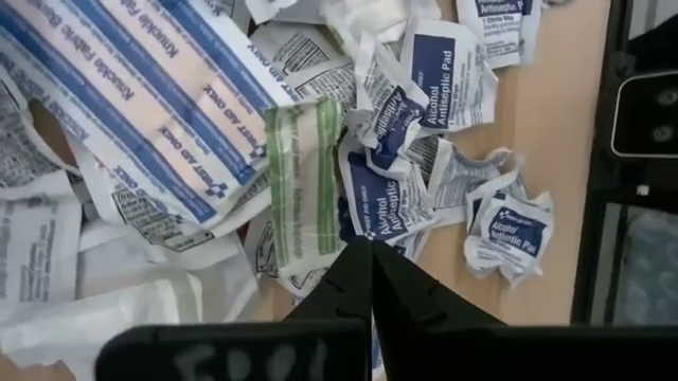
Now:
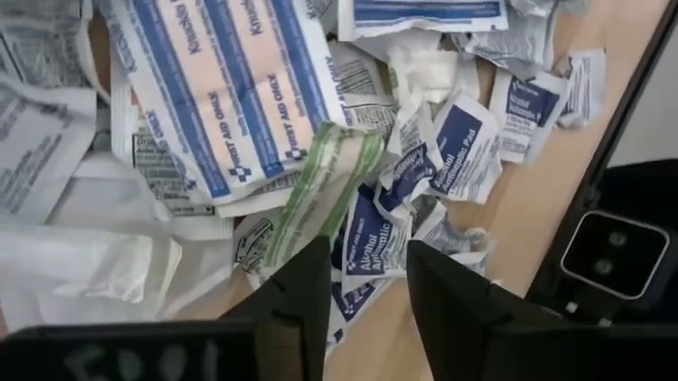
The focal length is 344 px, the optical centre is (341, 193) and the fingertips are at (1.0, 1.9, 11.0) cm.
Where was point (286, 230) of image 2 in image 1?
[285, 225]
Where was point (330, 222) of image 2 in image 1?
[324, 203]
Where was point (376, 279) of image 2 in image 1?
[404, 239]
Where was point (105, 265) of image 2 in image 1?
[139, 315]
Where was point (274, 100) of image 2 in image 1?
[219, 108]
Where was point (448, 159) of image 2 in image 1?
[433, 91]
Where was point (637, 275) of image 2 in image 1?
out of view
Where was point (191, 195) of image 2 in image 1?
[182, 228]
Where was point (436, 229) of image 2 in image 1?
[450, 166]
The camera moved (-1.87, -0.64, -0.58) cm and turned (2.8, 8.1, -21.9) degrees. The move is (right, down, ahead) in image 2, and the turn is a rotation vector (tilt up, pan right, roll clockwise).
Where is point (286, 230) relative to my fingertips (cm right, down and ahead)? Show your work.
Match in image 1: (285, 225)
Lens distortion: small
Corrected for the turn = (285, 225) rotated by (-2.8, -8.1, 21.9) degrees = (223, 209)
Parallax in x = 223 - 286 = -63 px
Pixels from centre = 223 - 341 = -118 px
Depth = (focal length * move right - pixels from centre * move ahead) / parallax = (344 * (-1.87) - (-118) * (-0.58)) / (-63) = (-643.28 - 68.44) / (-63) = -711.72 / (-63) = 11.3 cm
Right of the camera = (x - centre x) * depth / focal length = (286 - 341) * 11.3 / 344 = -1.8 cm
Down from the camera = (y - centre y) * depth / focal length = (230 - 193) * 11.3 / 344 = 1.2 cm
From the fingertips = (right, down, depth) - fingertips = (-1.8, 1.2, 11.3) - (1.0, 1.9, 11.0) = (-2.8, -0.7, 0.3) cm
Between the fingers? maybe
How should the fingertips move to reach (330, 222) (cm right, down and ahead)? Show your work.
Match in image 1: (324, 203)
Lens distortion: small
Corrected for the turn = (324, 203) rotated by (-2.8, -8.1, 21.9) degrees = (270, 203)
Parallax in x = 270 - 330 = -60 px
Pixels from centre = 270 - 341 = -71 px
Depth = (focal length * move right - pixels from centre * move ahead) / parallax = (344 * (-1.87) - (-71) * (-0.58)) / (-60) = (-643.28 - 41.18) / (-60) = -684.46 / (-60) = 11.4 cm
Right of the camera = (x - centre x) * depth / focal length = (330 - 341) * 11.4 / 344 = -0.4 cm
Down from the camera = (y - centre y) * depth / focal length = (222 - 193) * 11.4 / 344 = 1.0 cm
From the fingertips = (right, down, depth) - fingertips = (-0.4, 1.0, 11.4) - (1.0, 1.9, 11.0) = (-1.4, -0.9, 0.4) cm
Between the fingers? maybe
